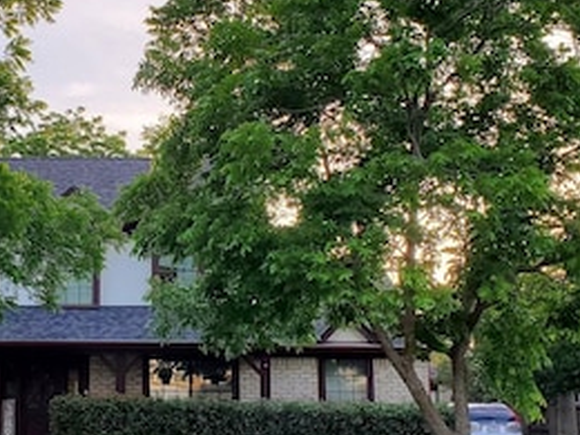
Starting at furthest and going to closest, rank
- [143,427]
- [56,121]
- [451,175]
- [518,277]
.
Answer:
[56,121] > [143,427] > [518,277] > [451,175]

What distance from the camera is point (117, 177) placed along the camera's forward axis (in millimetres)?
23795

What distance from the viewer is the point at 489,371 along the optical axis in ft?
46.7

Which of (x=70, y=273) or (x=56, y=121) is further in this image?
(x=56, y=121)

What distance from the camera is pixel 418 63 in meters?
10.2

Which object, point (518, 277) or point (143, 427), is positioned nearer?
point (518, 277)

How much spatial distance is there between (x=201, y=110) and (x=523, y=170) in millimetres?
3687

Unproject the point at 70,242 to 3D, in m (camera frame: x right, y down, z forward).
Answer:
(-3.06, 0.35, 12.54)

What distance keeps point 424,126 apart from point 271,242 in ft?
8.21

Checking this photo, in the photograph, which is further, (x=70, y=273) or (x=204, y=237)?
(x=70, y=273)

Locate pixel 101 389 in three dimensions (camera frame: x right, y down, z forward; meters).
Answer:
(-4.43, 4.06, 21.25)

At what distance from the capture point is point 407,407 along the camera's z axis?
19.5 meters

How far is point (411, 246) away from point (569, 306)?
3.65 meters

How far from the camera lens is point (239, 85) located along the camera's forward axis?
10915 mm

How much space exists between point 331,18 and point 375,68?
1.07 m

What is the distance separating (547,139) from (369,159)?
6.89 feet

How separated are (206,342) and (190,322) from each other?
10.7 ft

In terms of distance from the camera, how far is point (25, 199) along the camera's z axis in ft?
38.4

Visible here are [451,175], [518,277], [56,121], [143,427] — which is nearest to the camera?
[451,175]

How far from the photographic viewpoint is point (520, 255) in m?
11.6

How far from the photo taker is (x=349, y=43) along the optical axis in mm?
11079

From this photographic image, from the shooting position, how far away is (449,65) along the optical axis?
37.7ft

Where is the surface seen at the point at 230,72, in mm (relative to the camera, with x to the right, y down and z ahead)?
(-751, -1817, 11548)
